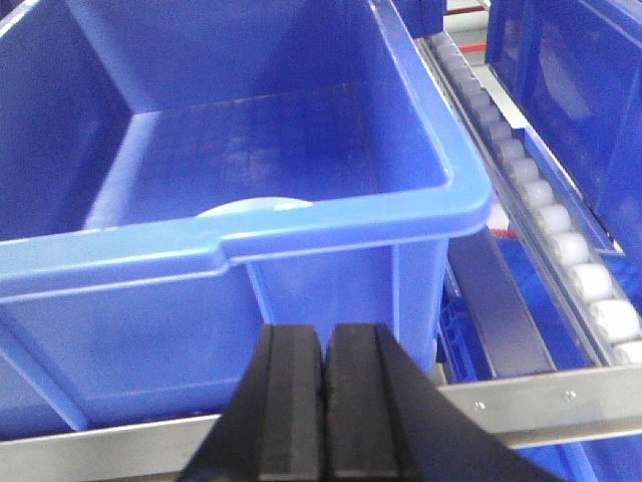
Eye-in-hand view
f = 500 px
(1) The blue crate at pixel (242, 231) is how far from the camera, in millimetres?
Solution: Approximately 209 mm.
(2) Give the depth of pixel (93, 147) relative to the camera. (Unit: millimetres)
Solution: Approximately 571 mm.
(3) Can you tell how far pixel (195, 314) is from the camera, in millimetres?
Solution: Approximately 248 mm.
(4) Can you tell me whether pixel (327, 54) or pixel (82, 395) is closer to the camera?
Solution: Pixel (82, 395).
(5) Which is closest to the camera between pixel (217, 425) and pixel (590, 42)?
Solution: Pixel (217, 425).
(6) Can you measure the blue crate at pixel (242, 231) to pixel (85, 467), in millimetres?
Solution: Approximately 229 mm.
